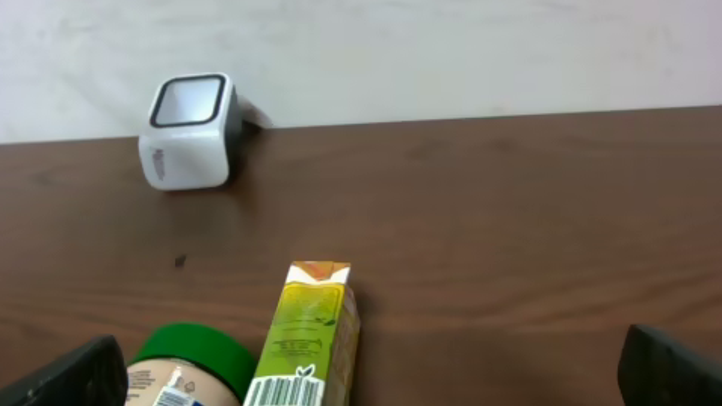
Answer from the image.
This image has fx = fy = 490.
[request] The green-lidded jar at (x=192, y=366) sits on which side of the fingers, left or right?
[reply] Left!
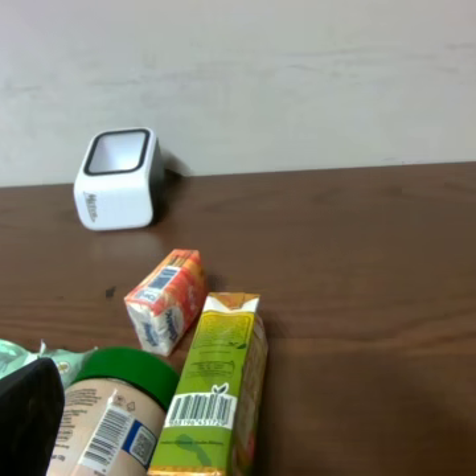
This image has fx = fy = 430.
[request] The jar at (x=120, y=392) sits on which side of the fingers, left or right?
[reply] Left!
